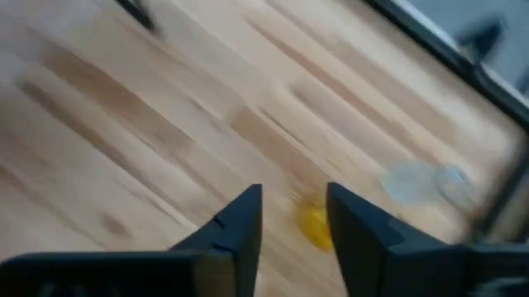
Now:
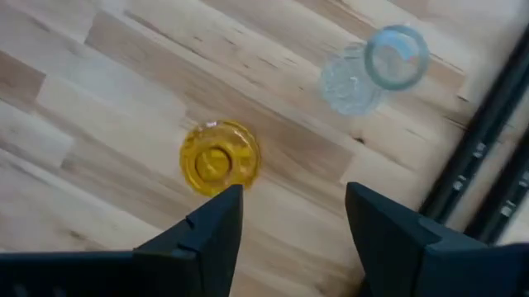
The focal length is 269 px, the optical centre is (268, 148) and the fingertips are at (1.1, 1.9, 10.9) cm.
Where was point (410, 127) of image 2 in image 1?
[436, 215]
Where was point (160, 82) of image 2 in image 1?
[275, 160]
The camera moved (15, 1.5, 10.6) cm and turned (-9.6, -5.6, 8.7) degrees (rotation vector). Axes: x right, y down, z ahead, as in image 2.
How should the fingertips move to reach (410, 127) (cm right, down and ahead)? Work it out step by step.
Same point in image 1: (436, 215)
Lens distortion: small
Corrected for the turn = (436, 215) rotated by (9.6, 5.6, -8.7) degrees = (476, 143)
Disparity in x = 476 - 410 = 66 px
Pixels from centre = 476 - 268 = 208 px
Depth = (focal length * move right - pixels from centre * move ahead) / disparity = (269 * 15 - 208 * 10.6) / 66 = (4035 - 2204.8) / 66 = 1830.2 / 66 = 27.7 cm
Right of the camera = (x - centre x) * depth / focal length = (410 - 268) * 27.7 / 269 = 14.6 cm
Down from the camera = (y - centre y) * depth / focal length = (127 - 148) * 27.7 / 269 = -2.2 cm
From the fingertips = (right, down, depth) - fingertips = (14.6, -2.2, 27.7) - (1.1, 1.9, 10.9) = (13.5, -4.1, 16.8) cm
Between the fingers? no
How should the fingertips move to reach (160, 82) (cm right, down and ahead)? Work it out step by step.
Same point in image 1: (275, 160)
Lens distortion: small
Corrected for the turn = (275, 160) rotated by (9.6, 5.6, -8.7) degrees = (300, 112)
Disparity in x = 300 - 160 = 140 px
Pixels from centre = 300 - 268 = 32 px
Depth = (focal length * move right - pixels from centre * move ahead) / disparity = (269 * 15 - 32 * 10.6) / 140 = (4035 - 339.2) / 140 = 3695.8 / 140 = 26.4 cm
Right of the camera = (x - centre x) * depth / focal length = (160 - 268) * 26.4 / 269 = -10.6 cm
Down from the camera = (y - centre y) * depth / focal length = (82 - 148) * 26.4 / 269 = -6.5 cm
From the fingertips = (right, down, depth) - fingertips = (-10.6, -6.5, 26.4) - (1.1, 1.9, 10.9) = (-11.7, -8.4, 15.5) cm
Between the fingers? no
